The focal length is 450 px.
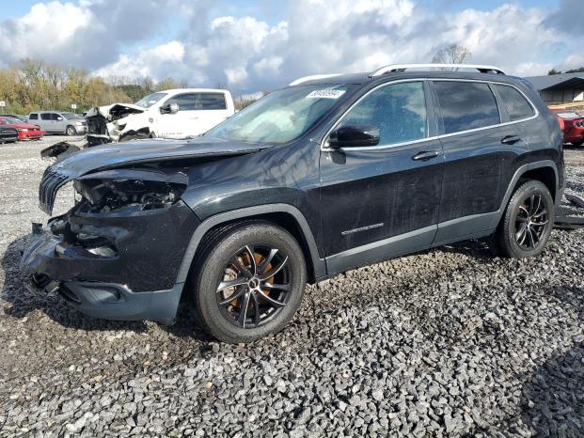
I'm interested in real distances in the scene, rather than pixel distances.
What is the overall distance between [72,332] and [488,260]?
12.8 feet

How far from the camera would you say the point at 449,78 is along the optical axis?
4085 millimetres

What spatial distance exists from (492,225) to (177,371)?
3.19 m

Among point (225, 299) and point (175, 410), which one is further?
point (225, 299)

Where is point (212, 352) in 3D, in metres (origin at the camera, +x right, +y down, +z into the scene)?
(-0.54, 0.90, 3.03)

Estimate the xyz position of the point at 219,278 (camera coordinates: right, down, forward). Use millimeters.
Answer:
(-468, 386, 2919)

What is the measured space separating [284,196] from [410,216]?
47.9 inches

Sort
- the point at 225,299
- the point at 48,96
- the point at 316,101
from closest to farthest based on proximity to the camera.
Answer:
the point at 225,299 → the point at 316,101 → the point at 48,96

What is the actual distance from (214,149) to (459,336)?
2168 millimetres

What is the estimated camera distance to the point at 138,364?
2.94 m

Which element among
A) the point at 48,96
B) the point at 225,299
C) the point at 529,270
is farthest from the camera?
the point at 48,96

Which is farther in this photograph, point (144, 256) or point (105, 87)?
point (105, 87)

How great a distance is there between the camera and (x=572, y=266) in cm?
446

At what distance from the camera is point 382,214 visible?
3537 millimetres

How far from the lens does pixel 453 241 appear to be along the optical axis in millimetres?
4113

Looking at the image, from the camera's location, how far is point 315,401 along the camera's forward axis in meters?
2.53

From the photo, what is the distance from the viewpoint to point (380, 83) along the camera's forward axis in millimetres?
3631

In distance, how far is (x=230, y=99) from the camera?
14366 millimetres

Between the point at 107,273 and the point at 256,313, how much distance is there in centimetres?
101

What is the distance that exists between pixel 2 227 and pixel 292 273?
4.96 metres

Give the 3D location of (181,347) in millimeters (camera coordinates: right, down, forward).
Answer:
(-761, 888, 3127)

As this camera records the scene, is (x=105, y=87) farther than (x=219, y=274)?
Yes

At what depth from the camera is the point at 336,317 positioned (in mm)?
3499
